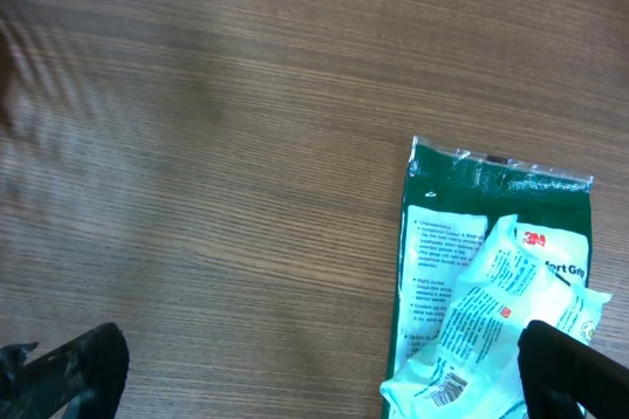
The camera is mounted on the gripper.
Q1. so is the green packet left of the tool tip or what
A1. No

Q2. How far does the hand need to go straight ahead to be even with the green packet, in millimeters?
A2. Measured along the approach axis, the fingertips are short of the green packet by 158 mm.

